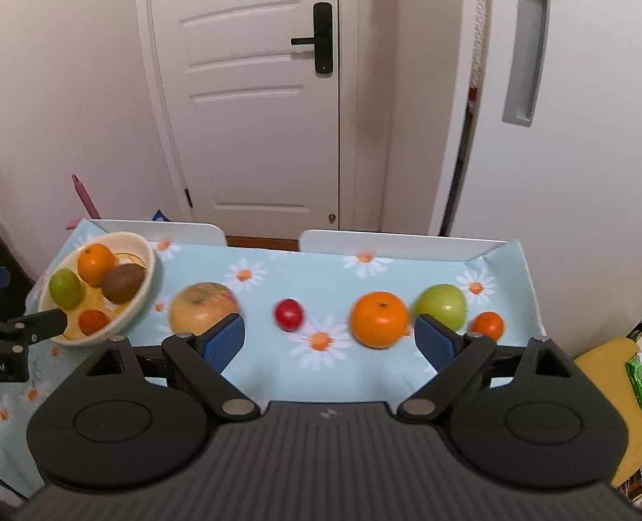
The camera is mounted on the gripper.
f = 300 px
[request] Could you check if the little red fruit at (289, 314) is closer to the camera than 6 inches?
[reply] nope
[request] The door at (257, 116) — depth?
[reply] about 1141 millimeters
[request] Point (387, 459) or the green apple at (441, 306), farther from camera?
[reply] the green apple at (441, 306)
